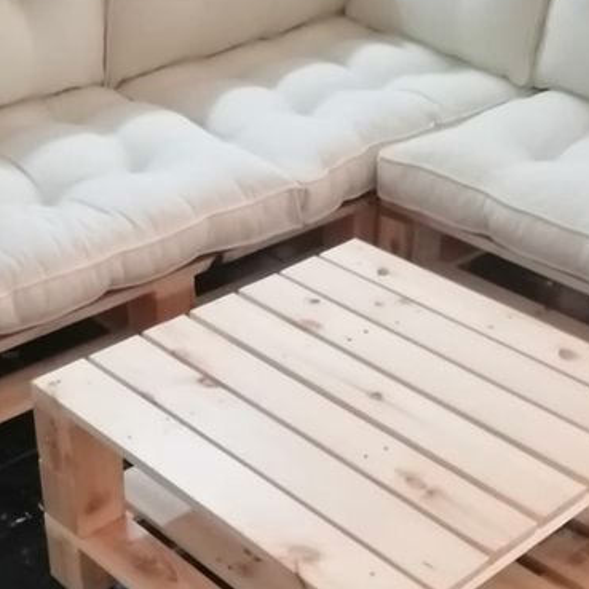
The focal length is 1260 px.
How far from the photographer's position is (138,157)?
7.30 feet

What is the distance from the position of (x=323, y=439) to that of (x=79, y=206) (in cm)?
67

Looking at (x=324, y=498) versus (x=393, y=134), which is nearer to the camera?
(x=324, y=498)

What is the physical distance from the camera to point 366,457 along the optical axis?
1.54 metres

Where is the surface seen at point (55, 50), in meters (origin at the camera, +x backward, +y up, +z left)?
(-2.37, 0.46, 0.45)

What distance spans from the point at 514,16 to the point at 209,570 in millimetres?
1372

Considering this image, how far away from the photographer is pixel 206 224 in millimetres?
2073

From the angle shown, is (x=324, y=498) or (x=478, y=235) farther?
(x=478, y=235)

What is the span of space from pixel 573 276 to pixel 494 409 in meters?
0.52

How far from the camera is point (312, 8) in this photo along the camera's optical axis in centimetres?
280

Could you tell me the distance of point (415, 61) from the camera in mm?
2655

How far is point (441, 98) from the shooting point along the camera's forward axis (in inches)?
97.7

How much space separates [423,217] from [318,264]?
387mm

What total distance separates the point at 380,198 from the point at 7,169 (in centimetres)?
68

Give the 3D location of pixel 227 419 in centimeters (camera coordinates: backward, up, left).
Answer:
(-160, -16, 9)

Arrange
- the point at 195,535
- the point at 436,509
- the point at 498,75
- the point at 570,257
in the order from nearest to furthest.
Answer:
1. the point at 436,509
2. the point at 195,535
3. the point at 570,257
4. the point at 498,75

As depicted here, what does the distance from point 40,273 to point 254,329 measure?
34cm

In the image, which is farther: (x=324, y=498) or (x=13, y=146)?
(x=13, y=146)

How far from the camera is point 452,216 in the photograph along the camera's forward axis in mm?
2215

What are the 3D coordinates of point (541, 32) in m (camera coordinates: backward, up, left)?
(-2.56, 0.52, -0.49)

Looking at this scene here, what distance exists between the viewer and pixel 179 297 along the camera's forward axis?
2.12 metres

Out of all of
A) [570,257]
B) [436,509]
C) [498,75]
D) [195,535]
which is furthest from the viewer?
[498,75]

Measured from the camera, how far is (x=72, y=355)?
2145 millimetres
